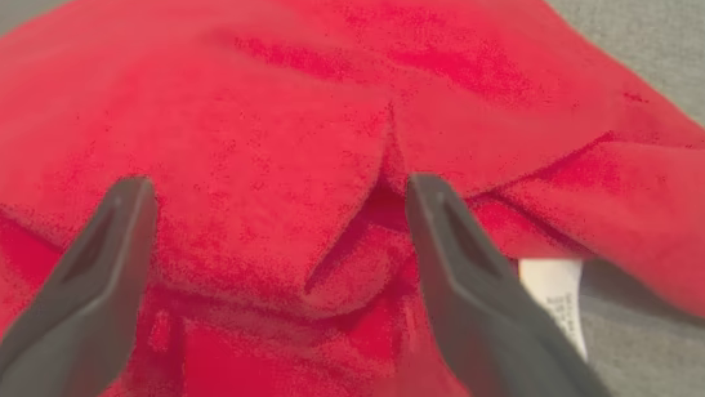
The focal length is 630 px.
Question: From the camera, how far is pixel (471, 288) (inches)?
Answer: 3.3 inches

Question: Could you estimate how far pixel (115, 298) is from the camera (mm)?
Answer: 81 millimeters

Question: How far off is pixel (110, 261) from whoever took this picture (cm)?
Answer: 8.3 centimeters

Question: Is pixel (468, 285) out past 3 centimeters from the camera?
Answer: yes

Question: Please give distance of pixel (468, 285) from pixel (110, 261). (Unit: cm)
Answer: 4.7 centimeters

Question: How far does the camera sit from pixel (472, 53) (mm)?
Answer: 159 millimeters

